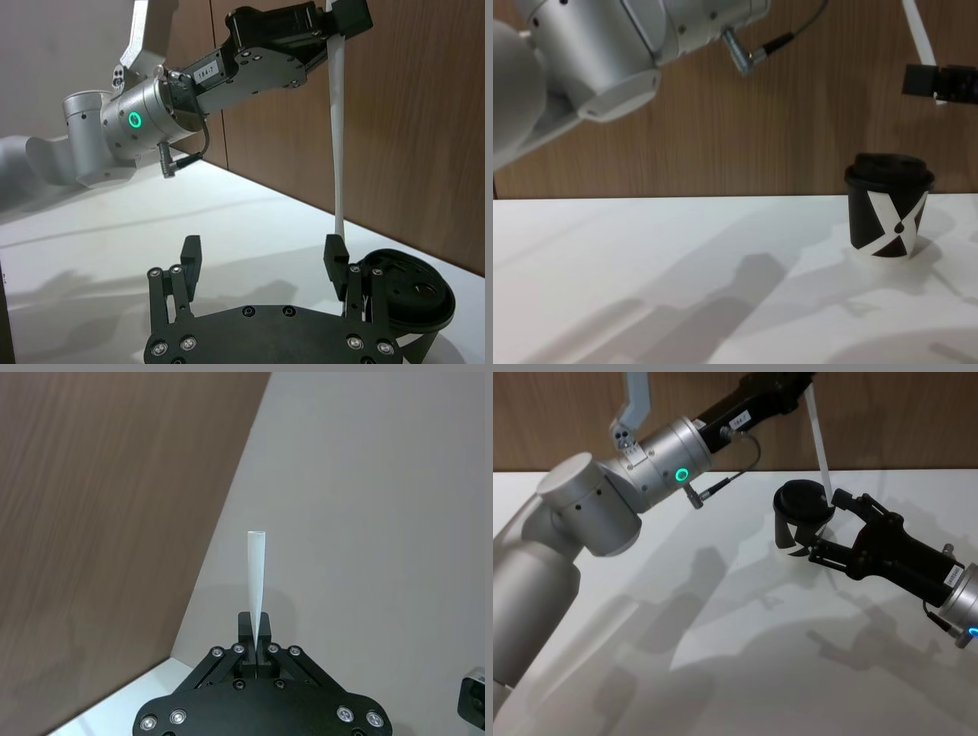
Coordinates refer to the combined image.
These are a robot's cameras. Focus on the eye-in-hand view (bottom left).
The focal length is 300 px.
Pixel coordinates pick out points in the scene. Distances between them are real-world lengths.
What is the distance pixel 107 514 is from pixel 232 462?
307 mm

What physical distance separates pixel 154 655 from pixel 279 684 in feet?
2.03

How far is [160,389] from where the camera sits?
0.35 meters

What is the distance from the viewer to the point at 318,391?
0.54m

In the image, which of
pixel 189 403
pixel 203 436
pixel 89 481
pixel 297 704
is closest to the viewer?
pixel 297 704

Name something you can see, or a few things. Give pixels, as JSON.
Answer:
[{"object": "straw", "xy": [256, 570]}]

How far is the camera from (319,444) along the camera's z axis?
55.1 centimetres

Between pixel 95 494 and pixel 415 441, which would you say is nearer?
pixel 95 494

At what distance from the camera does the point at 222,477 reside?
1.911 feet

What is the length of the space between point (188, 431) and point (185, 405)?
0.04 meters

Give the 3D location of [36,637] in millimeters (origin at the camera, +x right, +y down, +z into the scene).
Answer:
(-240, 96, 345)

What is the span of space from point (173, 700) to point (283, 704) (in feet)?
0.14

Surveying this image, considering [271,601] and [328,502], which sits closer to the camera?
[328,502]

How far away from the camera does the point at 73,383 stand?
0.26 meters

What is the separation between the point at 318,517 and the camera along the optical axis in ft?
1.85

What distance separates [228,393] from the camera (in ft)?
1.55

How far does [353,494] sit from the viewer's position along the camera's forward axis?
1.764ft

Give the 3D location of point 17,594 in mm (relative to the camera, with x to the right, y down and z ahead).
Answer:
(-226, 39, 298)
